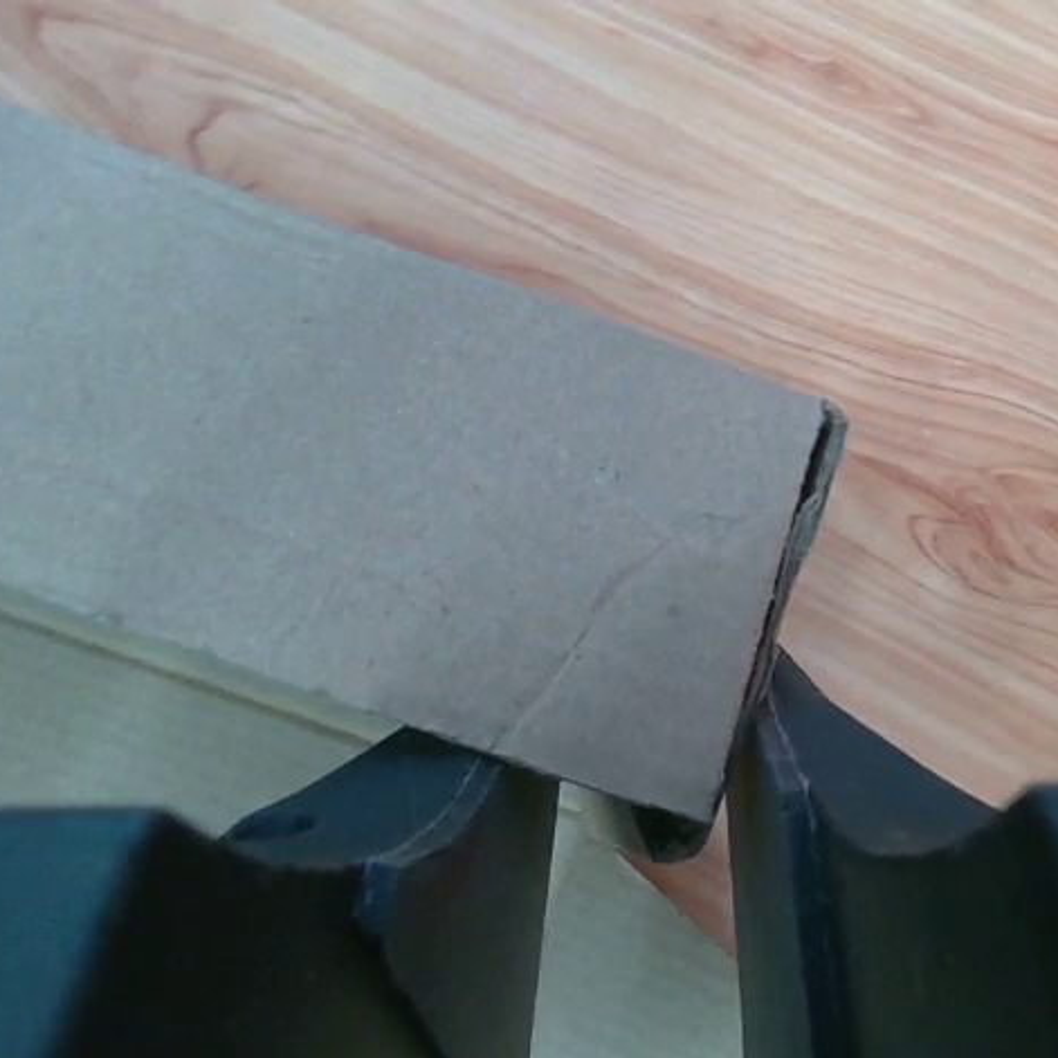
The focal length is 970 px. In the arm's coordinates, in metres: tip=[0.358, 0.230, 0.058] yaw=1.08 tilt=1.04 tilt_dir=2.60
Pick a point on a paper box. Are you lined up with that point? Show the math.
Paper box: pixel (210, 432)
Going straight down, the gripper lands at: (601, 649)
Offset right in the image ≈ -0.042 m
Offset up in the image ≈ 0.019 m
Image right, in the arm's axes = (cos(yaw), sin(yaw)) = (cos(1.08), sin(1.08)) = (0.471, 0.882)
Image up, in the arm's axes = (-sin(yaw), cos(yaw)) = (-0.882, 0.471)
Move = offset right × image right + offset up × image up = -0.042 × (0.471, 0.882) + 0.019 × (-0.882, 0.471) = (-0.037, -0.028) m
Goal = tip + move = (0.358, 0.230) + (-0.037, -0.028) = (0.321, 0.202) m
Distance to move = √((-0.037)² + (-0.028)²) = 0.046 m
Lined up (within 0.02 m)? 0.046 ≥ 0.02, so no
